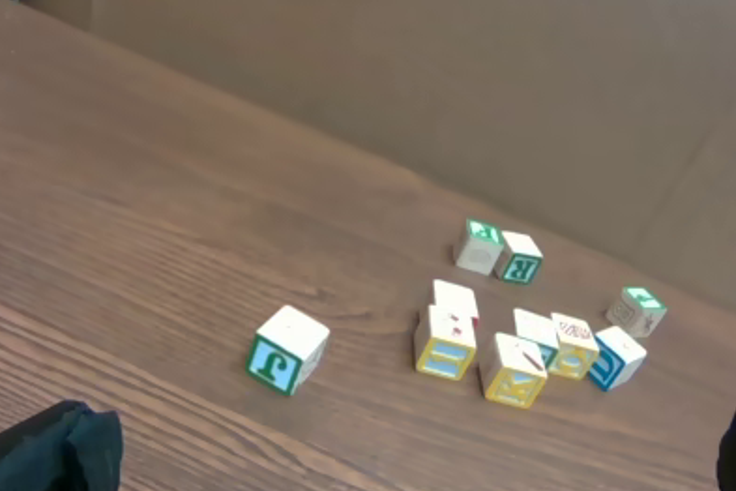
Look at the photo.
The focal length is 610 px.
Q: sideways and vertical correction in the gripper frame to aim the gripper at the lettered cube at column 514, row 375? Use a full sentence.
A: The sideways and vertical offset from the gripper's axis to the lettered cube at column 514, row 375 is 7.0 cm to the right and 16.9 cm down.
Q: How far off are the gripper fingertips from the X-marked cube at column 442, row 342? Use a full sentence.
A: The X-marked cube at column 442, row 342 is located 27.0 cm from the end effector's fingertips.
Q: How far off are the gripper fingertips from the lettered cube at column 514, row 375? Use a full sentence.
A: The lettered cube at column 514, row 375 is located 28.4 cm from the end effector's fingertips.
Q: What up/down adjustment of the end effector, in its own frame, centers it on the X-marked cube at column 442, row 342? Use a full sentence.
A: In the end effector's frame, the vertical correction needed to align with the X-marked cube at column 442, row 342 is 14.9 cm down.
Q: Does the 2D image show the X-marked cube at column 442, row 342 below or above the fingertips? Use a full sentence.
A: In the 2D image, the X-marked cube at column 442, row 342 is above the fingertips.
